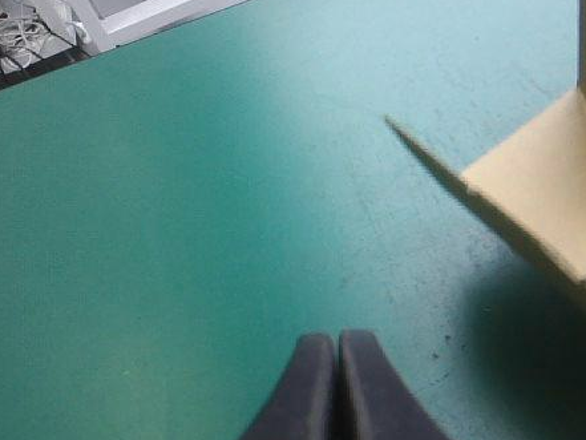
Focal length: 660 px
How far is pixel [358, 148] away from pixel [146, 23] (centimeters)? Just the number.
155
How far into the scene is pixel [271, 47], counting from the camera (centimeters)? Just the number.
61
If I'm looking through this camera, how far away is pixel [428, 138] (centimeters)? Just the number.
48
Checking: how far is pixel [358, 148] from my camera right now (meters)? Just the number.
0.49
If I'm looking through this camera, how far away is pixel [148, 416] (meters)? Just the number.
0.40
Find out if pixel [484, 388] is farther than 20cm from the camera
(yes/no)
yes
